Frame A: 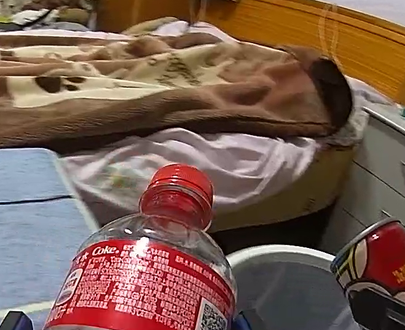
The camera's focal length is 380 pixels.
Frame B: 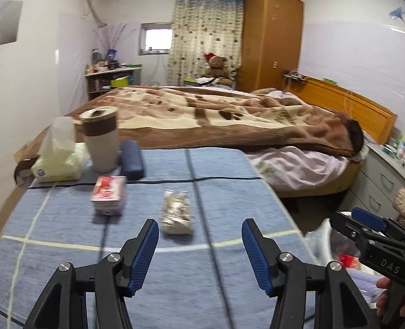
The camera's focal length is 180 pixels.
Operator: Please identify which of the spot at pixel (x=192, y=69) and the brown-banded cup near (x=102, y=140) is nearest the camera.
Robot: the brown-banded cup near (x=102, y=140)
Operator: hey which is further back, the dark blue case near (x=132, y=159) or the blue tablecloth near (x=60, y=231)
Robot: the dark blue case
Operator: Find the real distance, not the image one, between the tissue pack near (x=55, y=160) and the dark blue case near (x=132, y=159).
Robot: 18.5 cm
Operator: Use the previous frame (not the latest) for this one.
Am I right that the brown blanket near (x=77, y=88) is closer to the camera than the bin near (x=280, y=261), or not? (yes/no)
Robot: no
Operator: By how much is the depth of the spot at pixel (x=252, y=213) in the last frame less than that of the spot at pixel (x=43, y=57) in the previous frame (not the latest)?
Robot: 87.9 cm
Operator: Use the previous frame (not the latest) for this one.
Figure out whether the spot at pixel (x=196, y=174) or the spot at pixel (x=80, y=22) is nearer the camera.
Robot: the spot at pixel (x=196, y=174)
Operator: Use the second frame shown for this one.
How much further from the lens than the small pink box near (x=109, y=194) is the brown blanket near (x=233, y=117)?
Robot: 66.4 cm
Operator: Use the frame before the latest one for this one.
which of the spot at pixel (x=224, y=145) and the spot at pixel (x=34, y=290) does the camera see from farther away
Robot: the spot at pixel (x=224, y=145)
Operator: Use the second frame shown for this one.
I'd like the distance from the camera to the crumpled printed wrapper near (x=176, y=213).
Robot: 25.8 cm
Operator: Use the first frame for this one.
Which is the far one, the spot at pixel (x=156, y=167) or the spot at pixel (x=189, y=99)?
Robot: the spot at pixel (x=189, y=99)
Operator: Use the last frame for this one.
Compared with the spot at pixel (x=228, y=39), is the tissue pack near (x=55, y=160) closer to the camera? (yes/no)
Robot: yes
